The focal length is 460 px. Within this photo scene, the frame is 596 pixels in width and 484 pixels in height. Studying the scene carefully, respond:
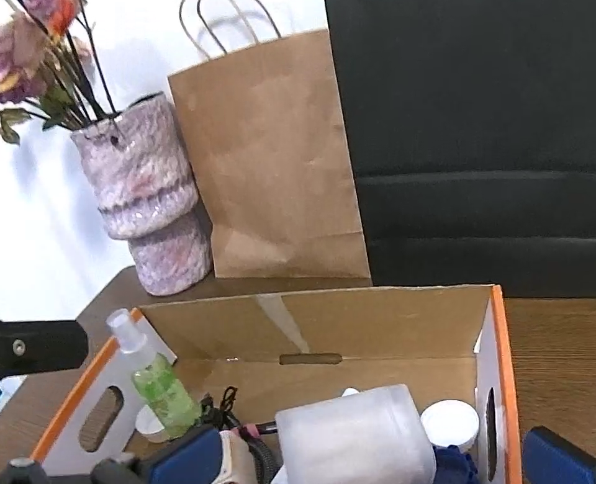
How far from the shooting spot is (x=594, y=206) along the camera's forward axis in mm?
338

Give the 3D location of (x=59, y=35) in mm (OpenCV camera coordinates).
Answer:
(-198, -174, 313)

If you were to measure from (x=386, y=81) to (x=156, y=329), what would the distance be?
31.3 centimetres

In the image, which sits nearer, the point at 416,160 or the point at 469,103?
the point at 469,103

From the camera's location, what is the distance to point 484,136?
0.35 metres

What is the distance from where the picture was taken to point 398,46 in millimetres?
349

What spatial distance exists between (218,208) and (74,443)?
0.33 m

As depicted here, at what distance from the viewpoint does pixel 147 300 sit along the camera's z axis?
0.59 m

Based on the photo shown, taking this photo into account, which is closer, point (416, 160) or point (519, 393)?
point (519, 393)

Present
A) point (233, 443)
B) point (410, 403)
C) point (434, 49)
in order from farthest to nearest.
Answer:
point (434, 49) > point (233, 443) > point (410, 403)

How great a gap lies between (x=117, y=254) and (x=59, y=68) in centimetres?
38.1

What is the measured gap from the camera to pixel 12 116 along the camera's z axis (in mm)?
472

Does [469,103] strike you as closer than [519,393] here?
No

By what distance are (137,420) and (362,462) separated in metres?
0.23

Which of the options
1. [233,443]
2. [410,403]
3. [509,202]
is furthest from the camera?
[509,202]

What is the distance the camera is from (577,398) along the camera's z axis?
282 mm

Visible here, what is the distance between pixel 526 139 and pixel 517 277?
0.13 meters

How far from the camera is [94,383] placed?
35.6 centimetres

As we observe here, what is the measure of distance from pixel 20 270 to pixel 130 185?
0.59 metres

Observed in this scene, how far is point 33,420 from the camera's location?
1.427 feet

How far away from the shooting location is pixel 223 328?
1.362 ft

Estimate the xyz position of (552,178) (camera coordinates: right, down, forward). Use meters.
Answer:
(0.210, -0.061, 0.344)

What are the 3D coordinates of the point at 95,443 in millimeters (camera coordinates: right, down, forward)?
(-178, 159, 337)
